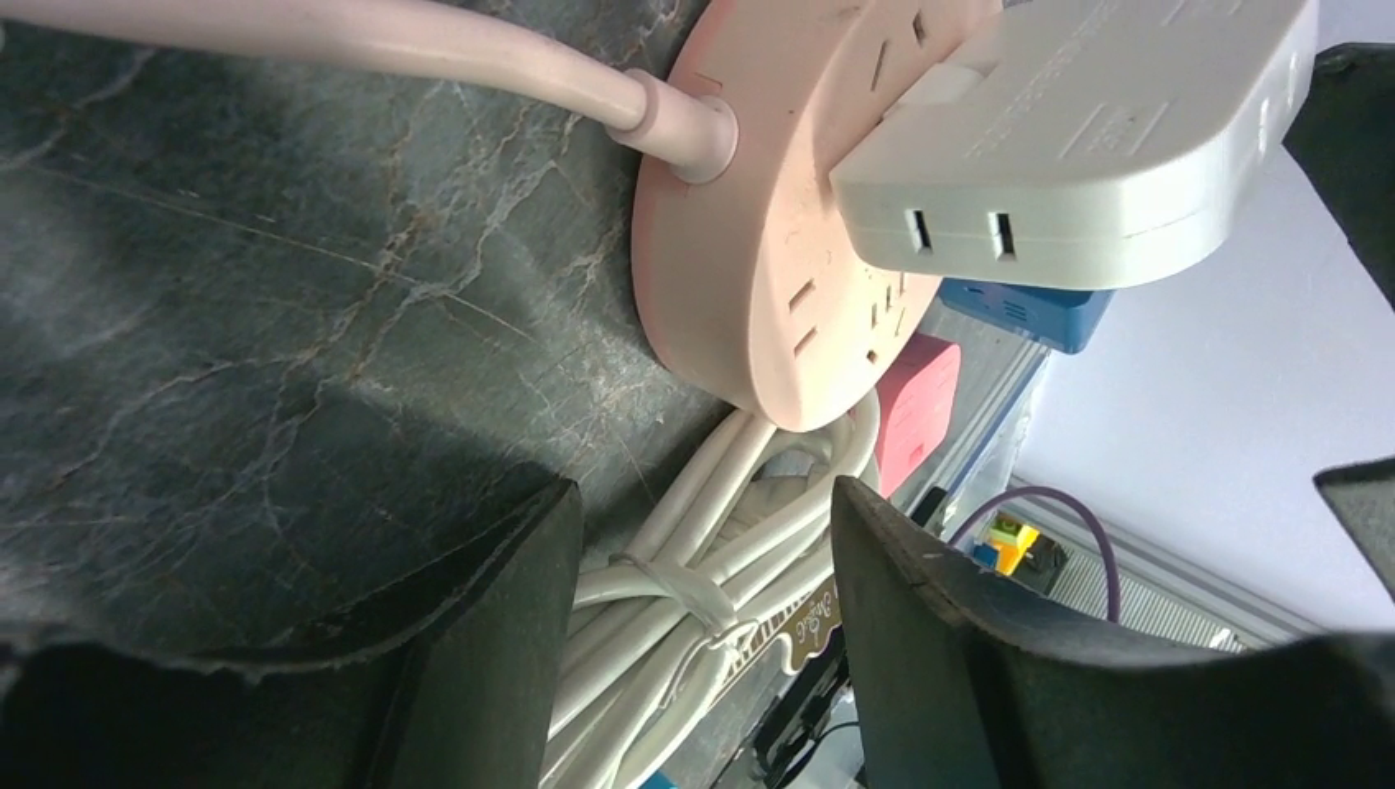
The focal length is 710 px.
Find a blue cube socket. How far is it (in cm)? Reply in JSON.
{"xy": [1053, 316], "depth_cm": 23.1}
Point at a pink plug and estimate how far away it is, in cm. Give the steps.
Pixel: (917, 382)
Opposite edges: (897, 488), (926, 336)
Apparent span = √((926 − 897)² + (488 − 336)²) = 155 px
Actual span ≈ 6.2 cm
Distance = focal length × actual span ÷ apparent span = 710 × 6.2 ÷ 155 = 28.4 cm
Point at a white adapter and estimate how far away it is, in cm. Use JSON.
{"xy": [1053, 168], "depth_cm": 9.0}
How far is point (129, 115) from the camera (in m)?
0.068
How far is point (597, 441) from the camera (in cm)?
15.2
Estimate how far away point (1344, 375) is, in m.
0.462
